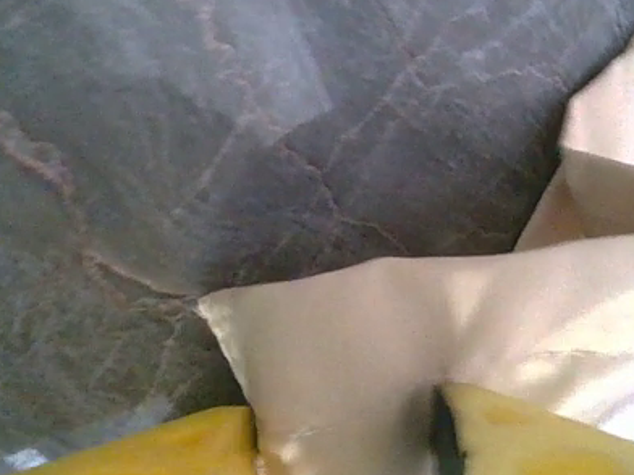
Calculate the distance from the beige shorts located at [584, 328] to the table located at [147, 37].
Answer:
8.0 cm
Where along the depth axis is pixel [248, 249], counting from the camera?
Answer:
9.7 cm
Give an estimate of the distance between pixel [190, 323] and pixel [359, 236].
Answer:
3.0 cm
between the table located at [147, 37] and pixel [458, 315] which is further from camera
Answer:
pixel [458, 315]
In this picture, how far from the camera is pixel [359, 236]?
Answer:
10.6 cm
which is nearer, pixel [15, 26] or the beige shorts located at [584, 328]
Answer:
pixel [15, 26]
